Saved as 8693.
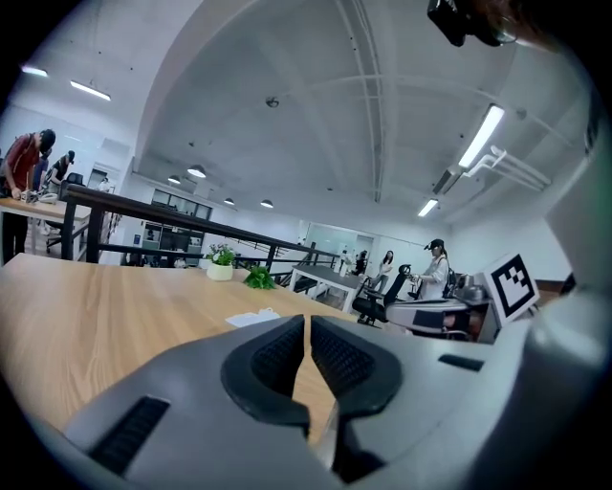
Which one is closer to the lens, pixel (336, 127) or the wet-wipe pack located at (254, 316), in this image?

the wet-wipe pack located at (254, 316)

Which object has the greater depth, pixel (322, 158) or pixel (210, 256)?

pixel (322, 158)

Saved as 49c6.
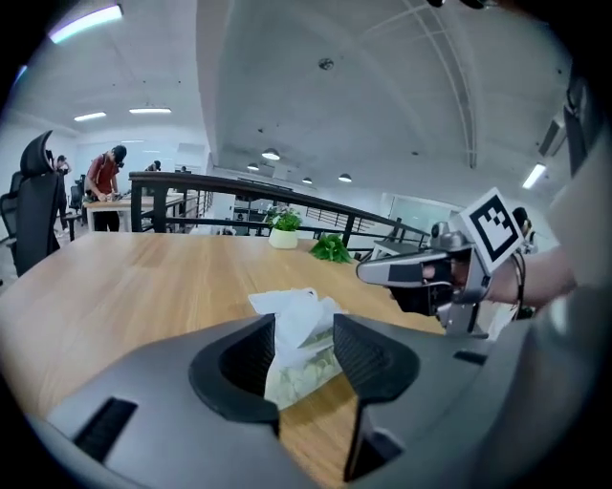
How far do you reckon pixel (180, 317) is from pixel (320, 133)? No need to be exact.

approx. 5.1 m

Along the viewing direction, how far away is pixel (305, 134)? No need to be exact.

approx. 3.9 m

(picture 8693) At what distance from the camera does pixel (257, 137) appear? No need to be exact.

approx. 3.1 m

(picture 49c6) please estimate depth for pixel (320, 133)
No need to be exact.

approx. 3.8 m

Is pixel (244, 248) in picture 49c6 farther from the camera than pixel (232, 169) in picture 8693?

no

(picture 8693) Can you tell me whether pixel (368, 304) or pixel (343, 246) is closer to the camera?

pixel (368, 304)

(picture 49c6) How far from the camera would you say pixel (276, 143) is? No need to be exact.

approx. 4.5 m

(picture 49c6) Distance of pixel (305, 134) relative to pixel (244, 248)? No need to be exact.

approx. 4.9 m

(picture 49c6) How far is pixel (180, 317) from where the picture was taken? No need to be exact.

approx. 0.2 m

